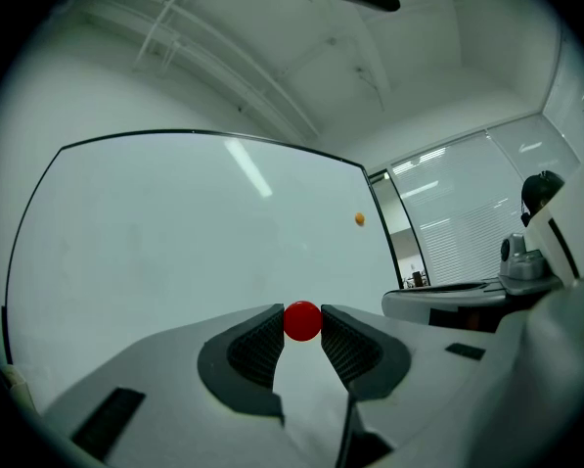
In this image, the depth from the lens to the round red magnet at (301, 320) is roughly 0.106 m.
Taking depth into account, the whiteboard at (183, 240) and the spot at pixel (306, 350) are 0.277 m apart.
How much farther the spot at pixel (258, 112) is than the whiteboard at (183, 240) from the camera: 1.461 m.
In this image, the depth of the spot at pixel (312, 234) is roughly 0.305 m.
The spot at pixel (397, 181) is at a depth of 1.283 m.
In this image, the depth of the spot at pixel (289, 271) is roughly 0.260 m.
